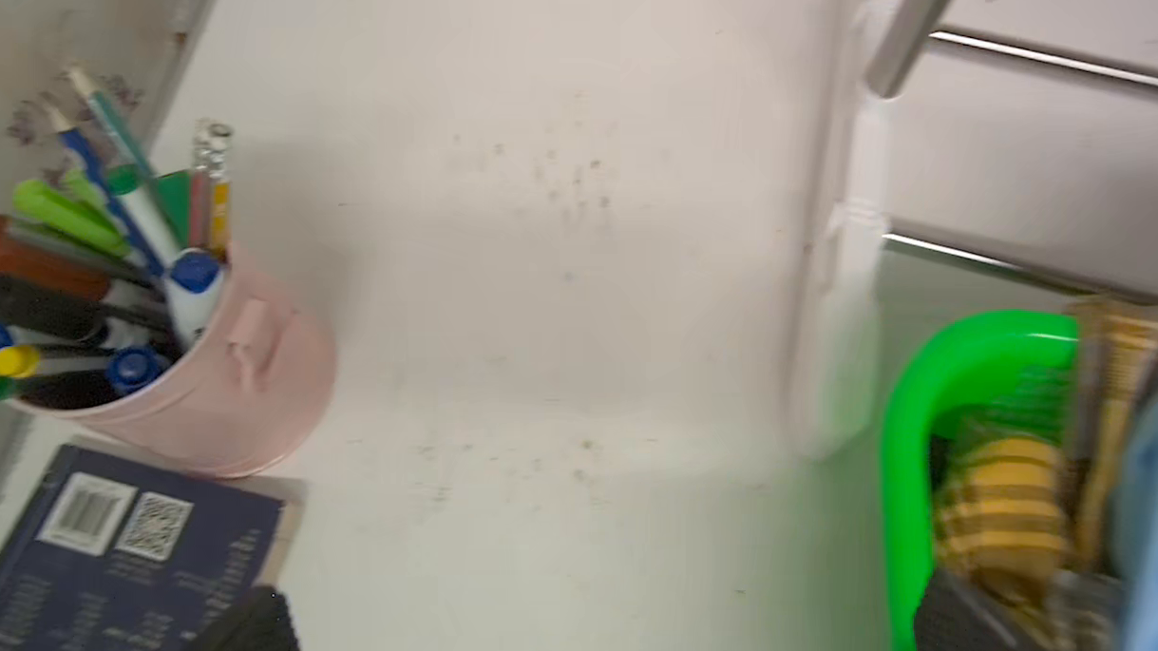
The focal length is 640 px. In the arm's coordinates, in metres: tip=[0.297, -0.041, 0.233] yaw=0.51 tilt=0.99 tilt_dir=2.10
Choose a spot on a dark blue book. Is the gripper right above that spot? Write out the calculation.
Dark blue book: at (75, 602)
Going straight down, the gripper lands at: (621, 640)
Gap right in the picture ≈ -0.246 m
Gap up in the picture ≈ 0.014 m
Picture right, in the arm's axes = (cos(yaw), sin(yaw)) = (cos(0.51), sin(0.51)) = (0.873, 0.488)
Picture up, in the arm's axes = (-sin(yaw), cos(yaw)) = (-0.488, 0.873)
Move = gap right · picture right + gap up · picture up = -0.246 · (0.873, 0.488) + 0.014 · (-0.488, 0.873) = (-0.222, -0.108) m
New position = tip + move = (0.297, -0.041) + (-0.222, -0.108) = (0.075, -0.149) m
Length of the move = √((-0.222)² + (-0.108)²) = 0.247 m
Lined up (within 0.02 m)? 0.247 ≥ 0.02, so no
